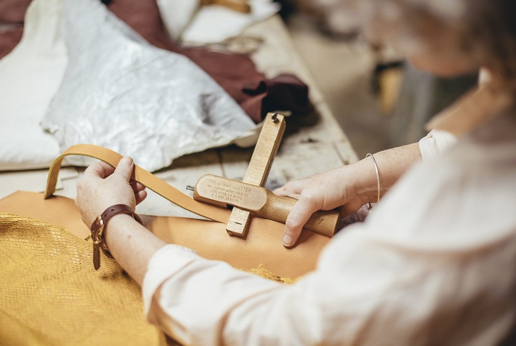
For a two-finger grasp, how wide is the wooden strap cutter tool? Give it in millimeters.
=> About 162 mm.
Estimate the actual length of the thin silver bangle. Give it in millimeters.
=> About 69 mm.
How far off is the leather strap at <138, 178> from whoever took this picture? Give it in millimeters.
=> About 847 mm.
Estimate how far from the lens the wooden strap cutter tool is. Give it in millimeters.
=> About 845 mm.
